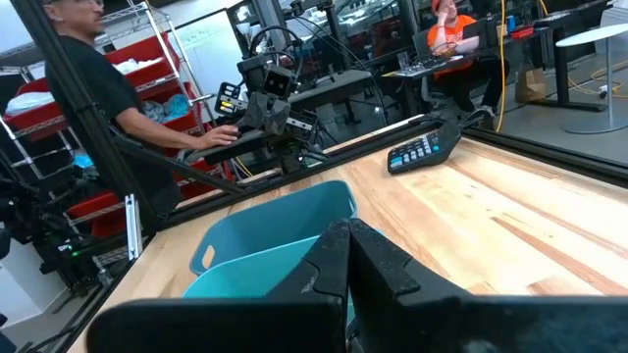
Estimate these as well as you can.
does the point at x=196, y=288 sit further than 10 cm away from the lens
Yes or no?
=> Yes
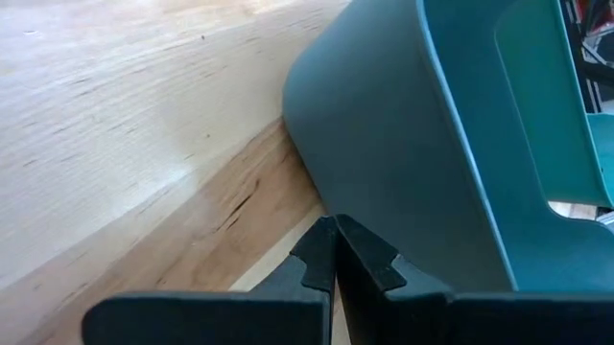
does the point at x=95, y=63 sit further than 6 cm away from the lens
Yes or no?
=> Yes
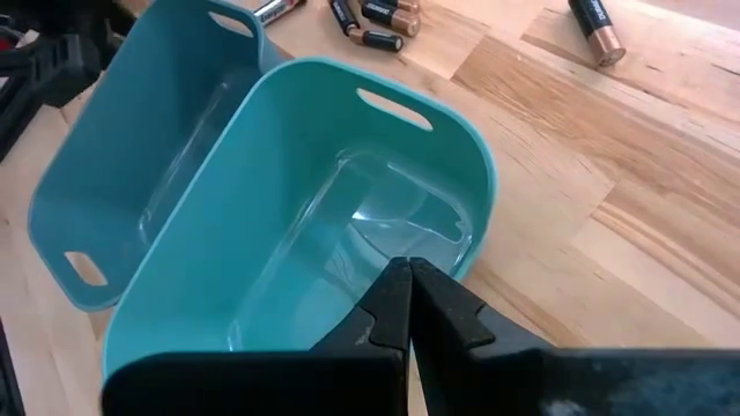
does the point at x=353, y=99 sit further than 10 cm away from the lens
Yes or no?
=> Yes
